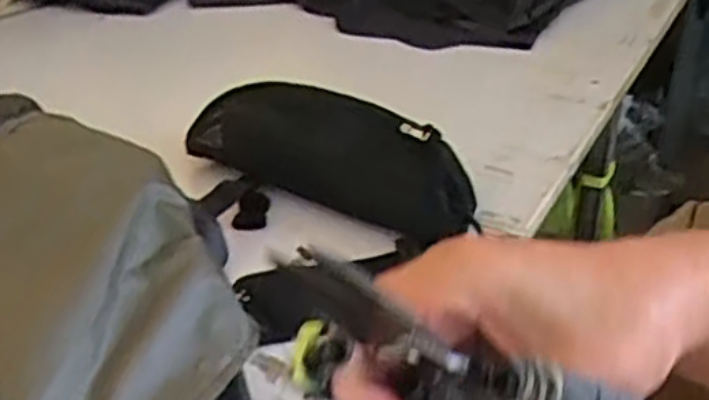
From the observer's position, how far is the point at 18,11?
1131 mm

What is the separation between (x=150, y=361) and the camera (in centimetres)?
45.3

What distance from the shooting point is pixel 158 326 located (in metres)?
0.469

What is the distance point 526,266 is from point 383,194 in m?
0.473

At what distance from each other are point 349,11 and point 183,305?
2.426ft

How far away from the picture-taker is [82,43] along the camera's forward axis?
3.889 feet

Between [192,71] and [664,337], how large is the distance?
102.4 centimetres

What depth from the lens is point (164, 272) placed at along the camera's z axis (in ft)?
1.626

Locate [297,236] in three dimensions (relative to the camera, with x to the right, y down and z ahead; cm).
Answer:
(-4.9, 3.1, 70.3)

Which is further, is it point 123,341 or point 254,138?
point 254,138

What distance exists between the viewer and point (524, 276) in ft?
0.854

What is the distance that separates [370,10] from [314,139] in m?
0.446

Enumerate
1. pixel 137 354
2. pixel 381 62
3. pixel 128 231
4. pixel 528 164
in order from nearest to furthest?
pixel 137 354
pixel 128 231
pixel 528 164
pixel 381 62

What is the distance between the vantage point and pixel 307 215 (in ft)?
2.366

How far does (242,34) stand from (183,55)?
0.103 meters

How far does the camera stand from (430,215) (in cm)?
72.5

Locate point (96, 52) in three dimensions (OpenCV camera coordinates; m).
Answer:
(-0.382, -0.218, 1.196)

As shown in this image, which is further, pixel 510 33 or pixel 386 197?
pixel 510 33

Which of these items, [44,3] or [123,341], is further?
[44,3]

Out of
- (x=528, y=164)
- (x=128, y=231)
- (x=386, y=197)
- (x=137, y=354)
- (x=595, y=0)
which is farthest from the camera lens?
(x=595, y=0)

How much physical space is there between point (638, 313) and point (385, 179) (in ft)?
1.529

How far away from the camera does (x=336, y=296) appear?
632mm

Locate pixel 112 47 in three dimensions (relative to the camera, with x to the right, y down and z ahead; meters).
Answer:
(-0.355, -0.223, 1.183)
